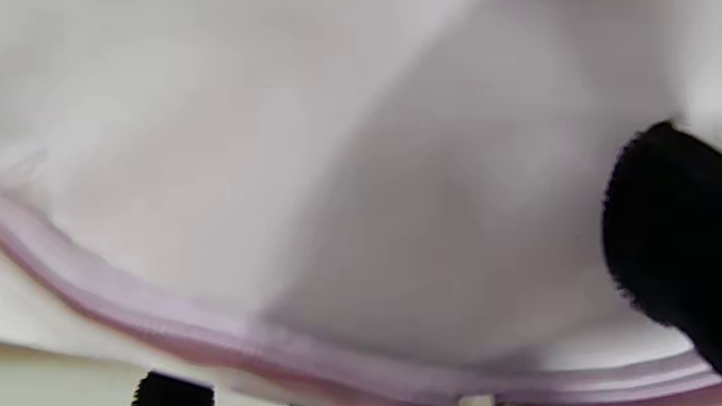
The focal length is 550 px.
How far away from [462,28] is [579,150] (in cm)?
3.1

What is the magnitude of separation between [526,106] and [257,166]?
0.161 ft

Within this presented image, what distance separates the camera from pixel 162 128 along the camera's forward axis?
101 mm

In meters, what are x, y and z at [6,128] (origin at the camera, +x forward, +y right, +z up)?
(0.101, -0.059, 0.012)

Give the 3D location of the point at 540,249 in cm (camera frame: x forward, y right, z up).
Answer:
(10.2, 3.4, -0.9)

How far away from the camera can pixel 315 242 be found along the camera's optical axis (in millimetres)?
106

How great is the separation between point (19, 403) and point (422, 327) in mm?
269

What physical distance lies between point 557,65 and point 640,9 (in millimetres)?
16

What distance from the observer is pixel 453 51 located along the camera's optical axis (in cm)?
9.2

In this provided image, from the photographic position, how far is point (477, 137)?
97mm

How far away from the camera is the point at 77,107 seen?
0.327 feet

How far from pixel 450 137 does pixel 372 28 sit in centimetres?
2.3

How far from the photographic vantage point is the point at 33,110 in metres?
0.100

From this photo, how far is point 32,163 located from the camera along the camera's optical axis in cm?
10.4

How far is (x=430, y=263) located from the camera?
105 mm

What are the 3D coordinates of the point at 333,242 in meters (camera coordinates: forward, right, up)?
(0.105, -0.005, -0.008)

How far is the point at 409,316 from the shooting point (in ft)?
0.355

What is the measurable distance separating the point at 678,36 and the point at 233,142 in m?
0.079
